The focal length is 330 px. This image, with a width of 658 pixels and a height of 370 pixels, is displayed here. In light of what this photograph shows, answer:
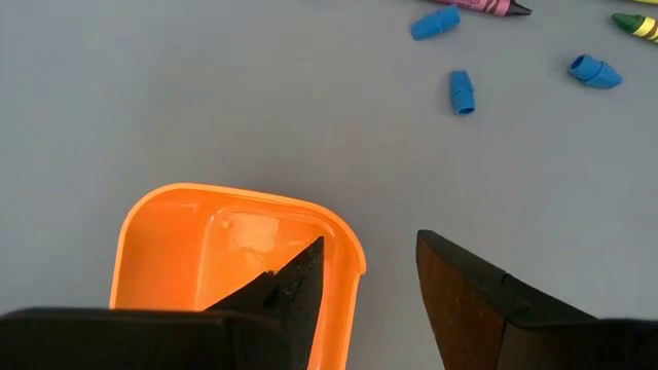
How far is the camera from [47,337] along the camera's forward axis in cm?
3.6

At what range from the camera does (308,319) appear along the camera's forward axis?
0.252 ft

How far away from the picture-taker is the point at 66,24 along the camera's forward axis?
0.657ft

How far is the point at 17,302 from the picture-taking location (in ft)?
0.69

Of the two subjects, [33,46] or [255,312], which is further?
[33,46]

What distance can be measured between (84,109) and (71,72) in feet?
0.08

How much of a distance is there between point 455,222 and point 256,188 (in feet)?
0.38

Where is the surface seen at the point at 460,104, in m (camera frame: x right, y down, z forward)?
(0.069, -0.045, 0.178)

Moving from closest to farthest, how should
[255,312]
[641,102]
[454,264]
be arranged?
[255,312] → [454,264] → [641,102]

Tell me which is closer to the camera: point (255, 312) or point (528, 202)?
point (255, 312)

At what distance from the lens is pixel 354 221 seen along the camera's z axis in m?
0.19

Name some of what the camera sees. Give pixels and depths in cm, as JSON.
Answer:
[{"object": "orange tray", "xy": [186, 242], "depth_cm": 18.0}]

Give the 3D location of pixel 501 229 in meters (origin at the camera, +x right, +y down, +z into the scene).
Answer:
(0.096, 0.023, 0.187)

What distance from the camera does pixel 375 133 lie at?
0.623 ft

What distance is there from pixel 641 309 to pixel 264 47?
0.26 m

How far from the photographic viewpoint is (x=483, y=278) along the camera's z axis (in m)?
0.07

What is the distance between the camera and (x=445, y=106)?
0.19 metres

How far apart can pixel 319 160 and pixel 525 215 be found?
0.396 ft
